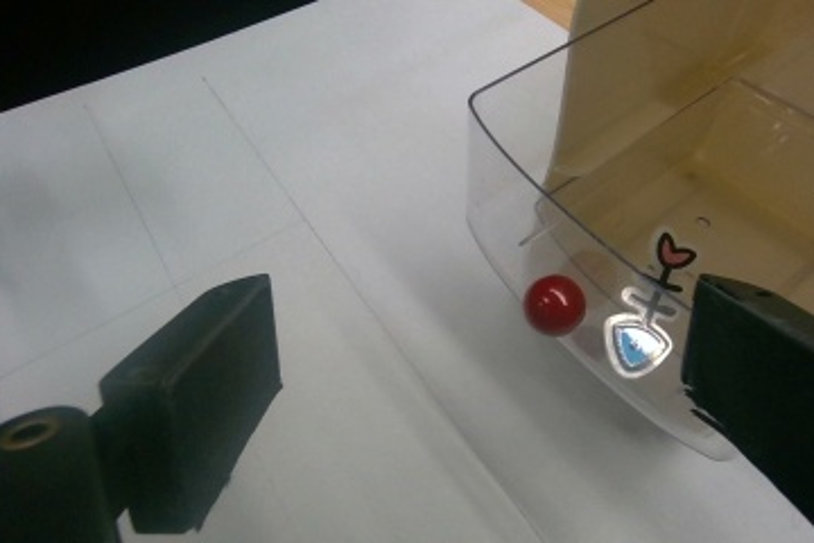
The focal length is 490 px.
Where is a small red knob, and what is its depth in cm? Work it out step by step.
Pixel: (555, 304)
Opposite edges: (533, 283), (576, 326)
Size in the image = sqrt((576 - 533)**2 + (326 - 283)**2) = 61 px
Physical size ~ 1.6 cm
Distance = focal length * physical size / size in the image = 490 * 1.6 / 61 = 12.9 cm
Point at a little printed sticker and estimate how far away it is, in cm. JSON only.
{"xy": [641, 329], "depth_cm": 16.1}
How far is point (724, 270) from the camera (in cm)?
28.3
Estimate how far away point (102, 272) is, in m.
0.313
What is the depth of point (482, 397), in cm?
26.2
